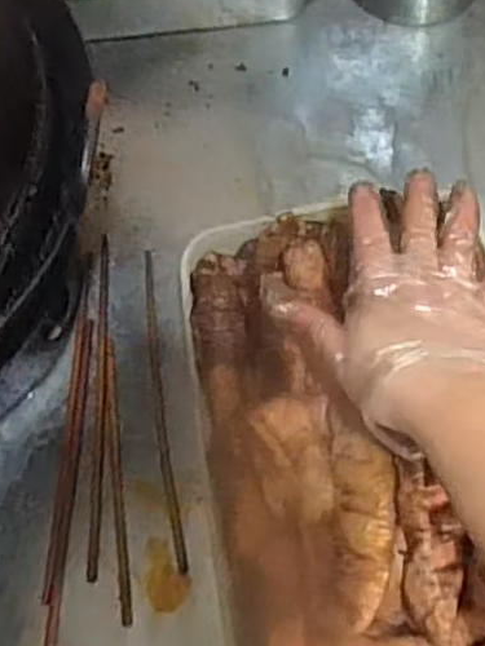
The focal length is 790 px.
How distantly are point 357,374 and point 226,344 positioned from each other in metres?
0.147

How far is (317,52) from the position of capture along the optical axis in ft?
2.590

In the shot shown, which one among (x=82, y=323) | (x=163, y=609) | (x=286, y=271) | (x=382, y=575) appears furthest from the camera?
(x=82, y=323)

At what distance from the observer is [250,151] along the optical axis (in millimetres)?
766

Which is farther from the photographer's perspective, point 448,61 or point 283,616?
point 448,61

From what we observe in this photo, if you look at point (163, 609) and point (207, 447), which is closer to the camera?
point (207, 447)

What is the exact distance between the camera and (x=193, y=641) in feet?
2.025

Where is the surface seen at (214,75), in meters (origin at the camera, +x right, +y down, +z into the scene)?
(-0.029, -0.252, 0.797)

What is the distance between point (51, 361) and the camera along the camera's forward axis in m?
0.720

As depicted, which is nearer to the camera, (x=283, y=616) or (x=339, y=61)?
(x=283, y=616)

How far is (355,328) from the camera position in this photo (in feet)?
1.523

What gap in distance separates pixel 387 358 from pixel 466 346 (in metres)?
0.044

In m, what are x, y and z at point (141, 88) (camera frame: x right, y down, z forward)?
(-0.103, -0.240, 0.805)

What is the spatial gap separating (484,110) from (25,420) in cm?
51.3

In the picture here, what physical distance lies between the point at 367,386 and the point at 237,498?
0.473ft

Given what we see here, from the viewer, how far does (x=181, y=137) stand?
2.568 feet

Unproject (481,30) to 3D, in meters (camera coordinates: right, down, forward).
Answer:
(0.252, -0.308, 0.803)

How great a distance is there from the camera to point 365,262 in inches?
19.25

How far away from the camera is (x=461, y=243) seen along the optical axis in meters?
0.496

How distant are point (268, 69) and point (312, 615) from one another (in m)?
0.525

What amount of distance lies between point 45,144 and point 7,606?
36.5 centimetres

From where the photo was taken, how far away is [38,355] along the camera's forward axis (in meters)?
0.719

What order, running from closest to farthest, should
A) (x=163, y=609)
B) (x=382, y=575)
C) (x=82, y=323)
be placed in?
1. (x=382, y=575)
2. (x=163, y=609)
3. (x=82, y=323)
